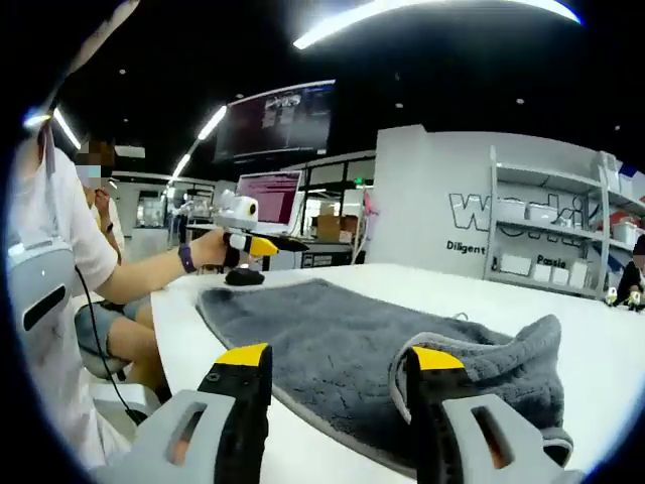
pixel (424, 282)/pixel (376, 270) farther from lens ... Pixel (376, 270).
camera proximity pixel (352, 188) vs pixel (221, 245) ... Pixel (221, 245).
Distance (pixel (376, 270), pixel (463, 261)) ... 199.6 cm.
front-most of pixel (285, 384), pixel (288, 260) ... Pixel (285, 384).
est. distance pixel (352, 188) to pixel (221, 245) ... 369.7 cm.
